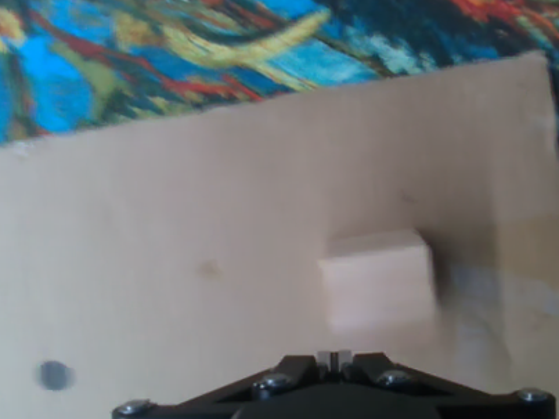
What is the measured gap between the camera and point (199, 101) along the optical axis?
410 mm

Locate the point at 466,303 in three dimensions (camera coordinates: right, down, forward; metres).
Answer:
(0.125, 0.063, 0.408)

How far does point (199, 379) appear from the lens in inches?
16.79

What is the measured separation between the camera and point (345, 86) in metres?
0.400

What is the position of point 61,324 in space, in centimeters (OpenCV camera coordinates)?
(-14.1, 7.4, 42.9)

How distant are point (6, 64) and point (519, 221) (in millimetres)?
345

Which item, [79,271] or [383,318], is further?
[79,271]

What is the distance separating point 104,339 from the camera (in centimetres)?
42.8

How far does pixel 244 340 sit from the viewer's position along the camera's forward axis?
0.421 m

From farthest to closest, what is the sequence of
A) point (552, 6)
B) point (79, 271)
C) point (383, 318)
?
point (79, 271) → point (552, 6) → point (383, 318)

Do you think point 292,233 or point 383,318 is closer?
point 383,318

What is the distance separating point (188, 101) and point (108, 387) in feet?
0.642

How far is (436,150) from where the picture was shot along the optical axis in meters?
0.397

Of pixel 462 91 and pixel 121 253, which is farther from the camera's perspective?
pixel 121 253

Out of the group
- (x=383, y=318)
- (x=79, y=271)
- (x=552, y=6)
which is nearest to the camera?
(x=383, y=318)

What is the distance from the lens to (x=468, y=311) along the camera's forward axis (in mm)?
408

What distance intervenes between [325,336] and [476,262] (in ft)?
0.366

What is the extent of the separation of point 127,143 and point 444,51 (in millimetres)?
213

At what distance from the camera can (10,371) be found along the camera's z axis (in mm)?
435

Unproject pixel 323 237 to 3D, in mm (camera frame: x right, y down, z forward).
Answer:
(29, 18, 409)

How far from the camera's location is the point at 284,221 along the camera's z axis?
0.410 meters

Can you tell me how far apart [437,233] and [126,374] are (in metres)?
0.225

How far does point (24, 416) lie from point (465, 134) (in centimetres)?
34.4
